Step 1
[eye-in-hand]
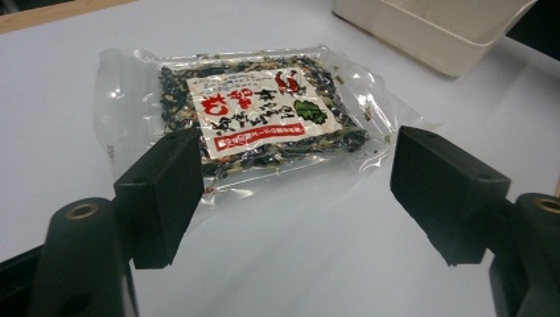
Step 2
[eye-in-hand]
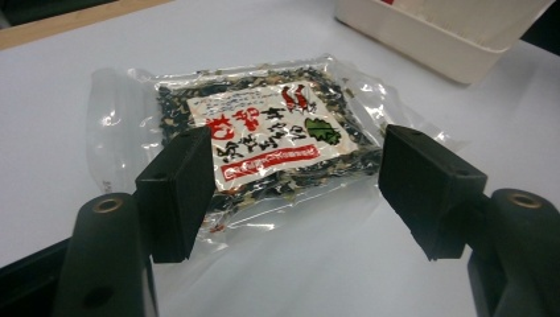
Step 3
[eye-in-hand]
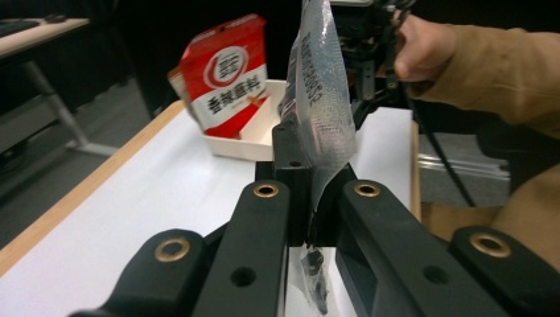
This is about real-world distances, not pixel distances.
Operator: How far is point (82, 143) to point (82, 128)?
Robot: 34.0 centimeters
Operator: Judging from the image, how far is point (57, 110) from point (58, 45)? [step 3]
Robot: 59.0 centimeters
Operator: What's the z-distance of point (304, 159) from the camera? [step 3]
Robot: 9.3 centimeters
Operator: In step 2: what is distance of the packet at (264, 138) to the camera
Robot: 23.3 centimeters
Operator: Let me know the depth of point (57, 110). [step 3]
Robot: 159.0 centimeters
